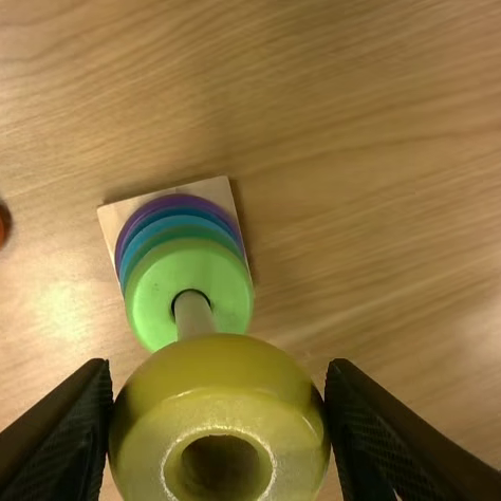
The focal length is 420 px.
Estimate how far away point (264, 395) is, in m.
0.08
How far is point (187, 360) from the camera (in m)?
0.09
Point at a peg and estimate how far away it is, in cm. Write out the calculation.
Location: (196, 318)
Endpoints: (174, 316), (211, 309)
Span in pixels = sqrt((211 - 174)^2 + (316 - 309)^2) = 38 px
Physical span: about 1.3 cm
Distance = focal length * physical span / span in pixels = 420 * 1.3 / 38 = 14.4 cm
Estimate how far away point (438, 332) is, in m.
0.32
